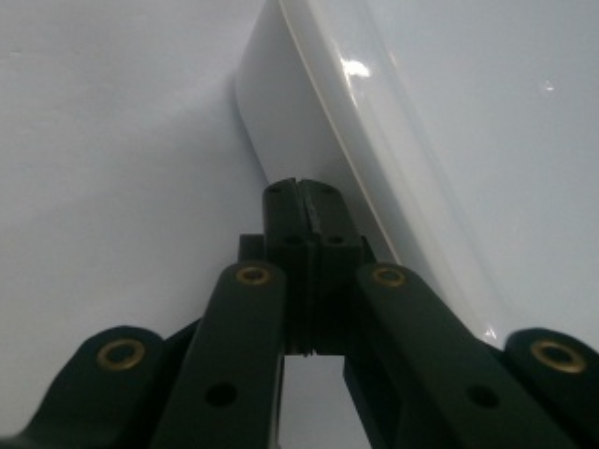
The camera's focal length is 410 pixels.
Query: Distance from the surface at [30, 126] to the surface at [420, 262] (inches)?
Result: ~4.4 in.
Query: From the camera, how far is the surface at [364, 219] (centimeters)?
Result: ~9.4 cm.
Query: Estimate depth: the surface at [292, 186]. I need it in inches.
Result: ~4.2 in.
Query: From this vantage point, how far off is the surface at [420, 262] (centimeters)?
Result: ~8.6 cm.
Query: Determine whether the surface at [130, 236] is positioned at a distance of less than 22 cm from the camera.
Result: Yes.
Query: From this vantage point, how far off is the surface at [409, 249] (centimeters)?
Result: ~8.7 cm.
